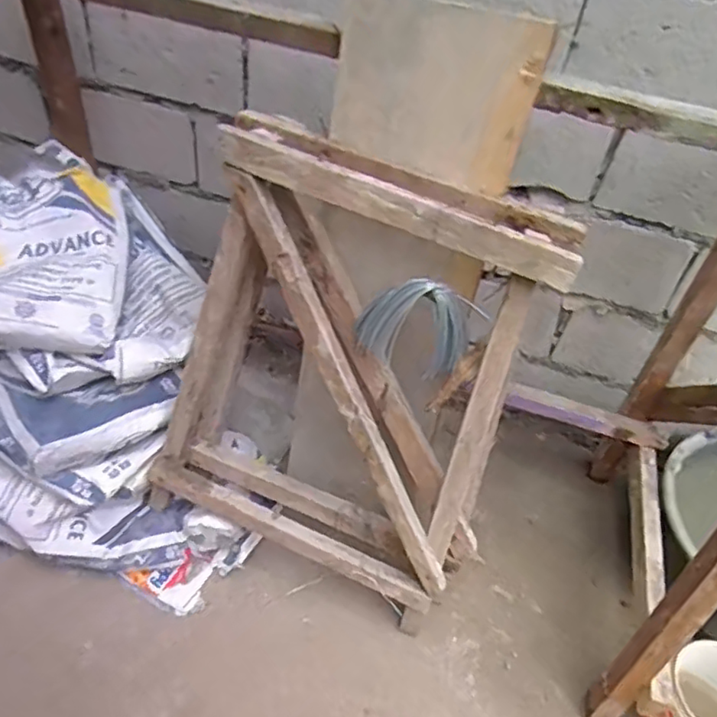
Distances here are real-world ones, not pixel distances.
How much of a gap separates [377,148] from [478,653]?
3.530 feet

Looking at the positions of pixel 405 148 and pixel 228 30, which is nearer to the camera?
pixel 405 148

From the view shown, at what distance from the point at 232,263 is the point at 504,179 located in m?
0.495

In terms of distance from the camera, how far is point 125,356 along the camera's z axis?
1.346 meters

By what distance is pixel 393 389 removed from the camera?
118.1 cm

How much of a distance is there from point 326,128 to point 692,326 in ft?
2.983

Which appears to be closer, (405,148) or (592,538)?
(405,148)

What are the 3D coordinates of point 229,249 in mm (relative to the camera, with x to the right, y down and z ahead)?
(-226, -191, 1074)

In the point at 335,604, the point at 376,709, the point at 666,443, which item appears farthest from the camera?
the point at 666,443

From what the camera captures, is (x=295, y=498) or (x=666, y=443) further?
(x=666, y=443)

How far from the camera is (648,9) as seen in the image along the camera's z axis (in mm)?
1129

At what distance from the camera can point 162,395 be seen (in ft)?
4.589

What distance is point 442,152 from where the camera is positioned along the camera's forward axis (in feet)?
3.297

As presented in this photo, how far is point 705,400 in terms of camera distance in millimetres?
1289

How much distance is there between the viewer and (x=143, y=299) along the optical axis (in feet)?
4.676

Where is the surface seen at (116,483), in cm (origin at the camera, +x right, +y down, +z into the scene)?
(-52.5, 27.1, 132.6)

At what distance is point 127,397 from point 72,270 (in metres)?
0.302

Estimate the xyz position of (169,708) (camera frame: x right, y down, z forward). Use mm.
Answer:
(-372, 688, 1201)

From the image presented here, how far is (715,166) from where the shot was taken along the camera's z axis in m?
1.291

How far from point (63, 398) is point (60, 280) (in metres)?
0.257

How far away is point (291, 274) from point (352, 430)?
30.4cm

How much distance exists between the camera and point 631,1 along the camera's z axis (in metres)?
1.127

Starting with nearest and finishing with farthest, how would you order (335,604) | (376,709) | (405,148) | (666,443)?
1. (405,148)
2. (376,709)
3. (335,604)
4. (666,443)
